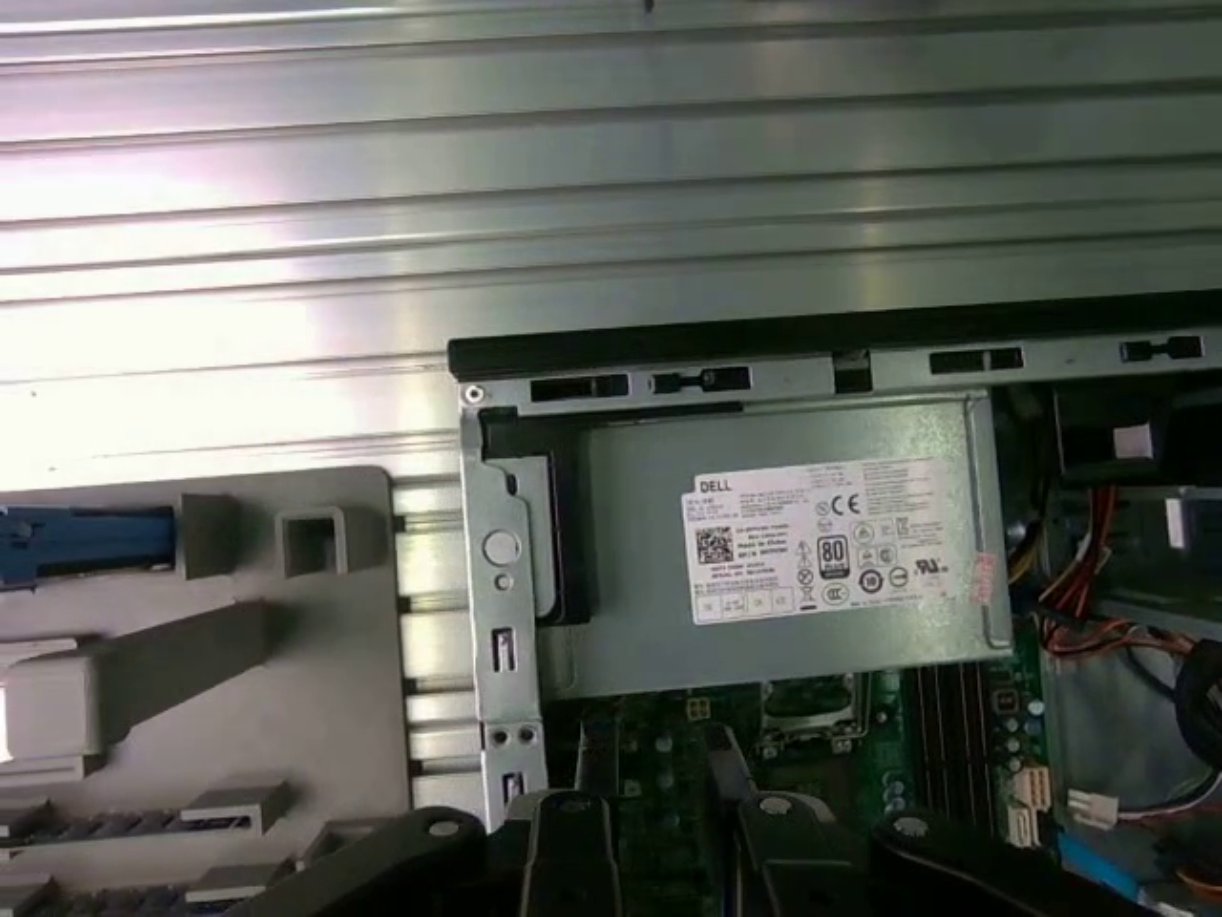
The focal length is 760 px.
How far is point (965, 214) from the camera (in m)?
0.388
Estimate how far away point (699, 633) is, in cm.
21.5
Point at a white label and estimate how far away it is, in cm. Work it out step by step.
Location: (804, 539)
Edges: (688, 551), (950, 523)
Span in the image = √((950 - 688)² + (551 - 523)²) = 263 px
Actual span ≈ 7.7 cm
Depth = focal length · actual span / span in the image = 760 · 7.7 / 263 = 22.3 cm
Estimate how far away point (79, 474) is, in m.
0.367
